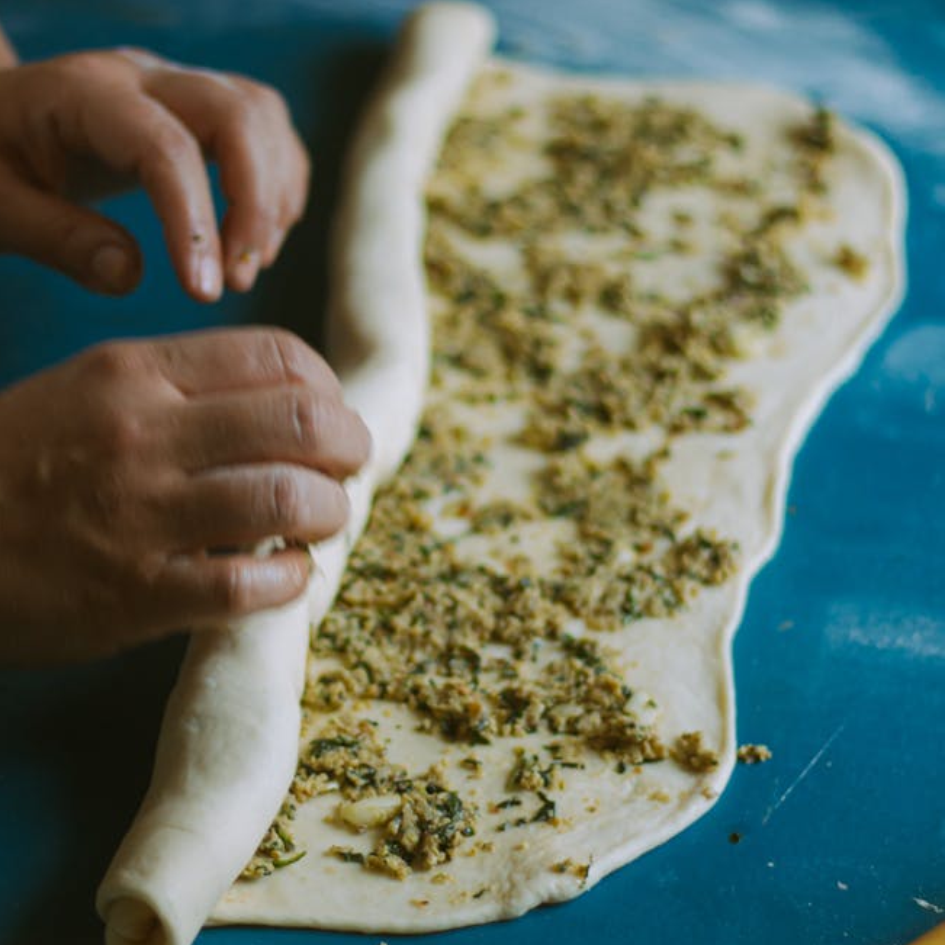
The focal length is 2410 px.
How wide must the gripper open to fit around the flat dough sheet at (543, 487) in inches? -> 5.8
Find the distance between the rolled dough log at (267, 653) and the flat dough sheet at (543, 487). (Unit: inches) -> 5.2
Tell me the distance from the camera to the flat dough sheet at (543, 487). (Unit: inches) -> 29.7
